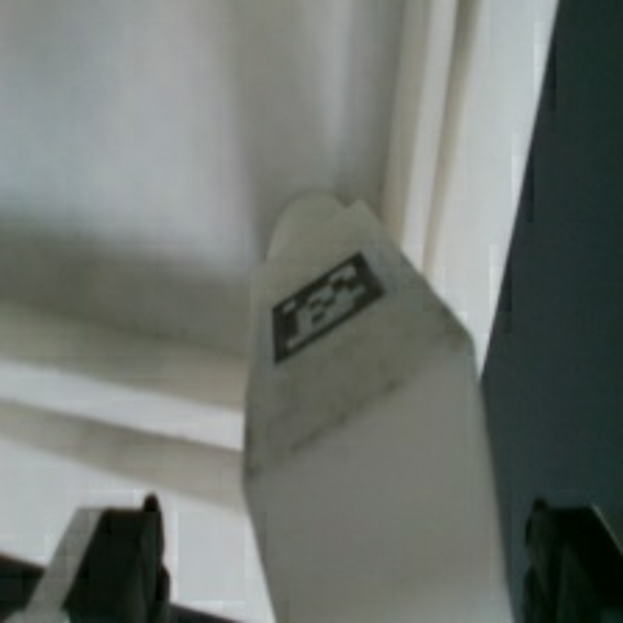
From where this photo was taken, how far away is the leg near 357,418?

~5.4 centimetres.

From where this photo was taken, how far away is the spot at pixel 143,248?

~13.3 centimetres.

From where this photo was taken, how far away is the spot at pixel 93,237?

~13.1 centimetres.

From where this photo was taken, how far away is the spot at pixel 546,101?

~14.7 centimetres.

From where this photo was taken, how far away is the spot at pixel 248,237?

~13.6 centimetres.

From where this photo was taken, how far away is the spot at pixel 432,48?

~11.5 centimetres.

